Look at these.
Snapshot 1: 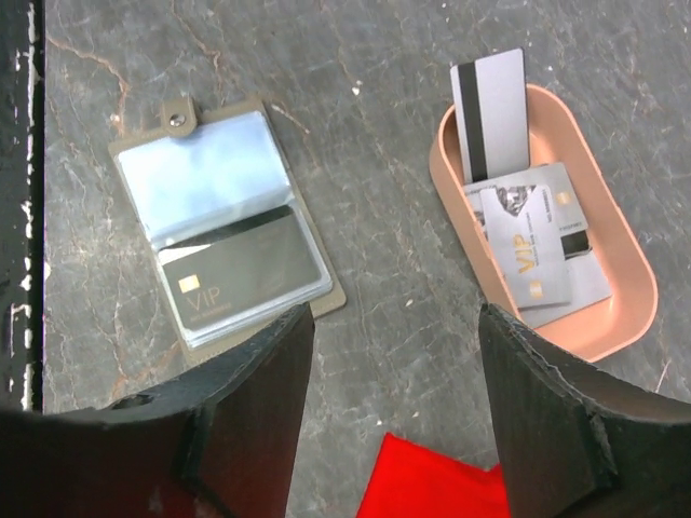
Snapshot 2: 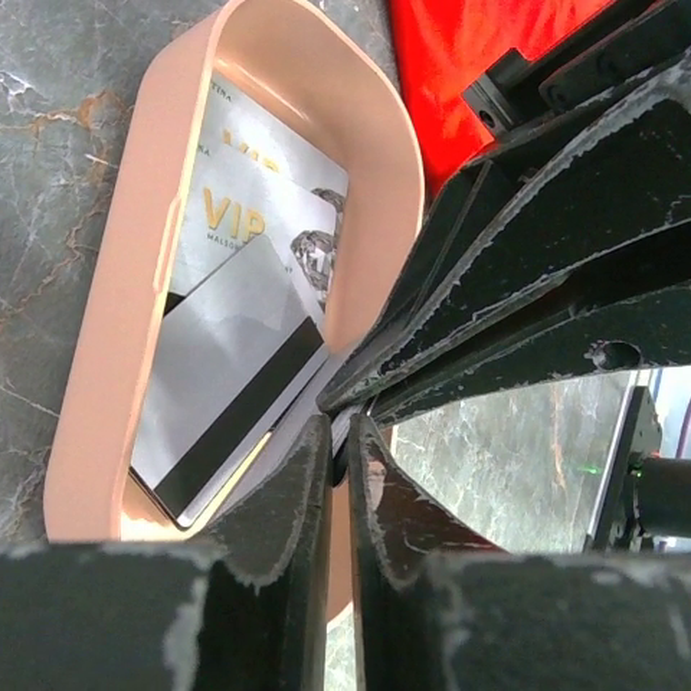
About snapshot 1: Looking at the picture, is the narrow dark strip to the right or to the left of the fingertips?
right
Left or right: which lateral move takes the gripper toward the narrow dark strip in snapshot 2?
left
